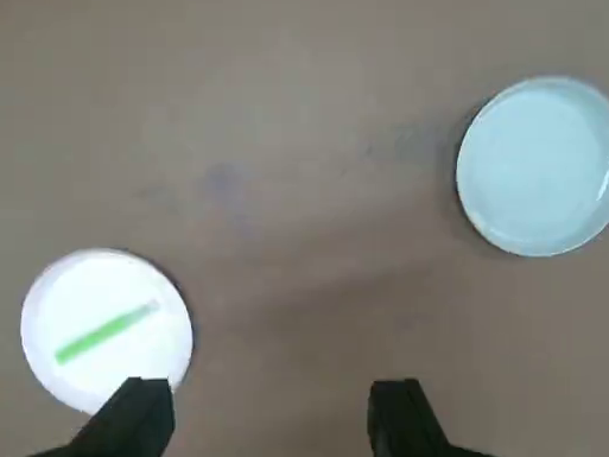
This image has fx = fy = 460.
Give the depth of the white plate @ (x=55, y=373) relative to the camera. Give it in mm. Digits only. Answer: 503
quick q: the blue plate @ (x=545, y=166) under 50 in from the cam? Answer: Yes
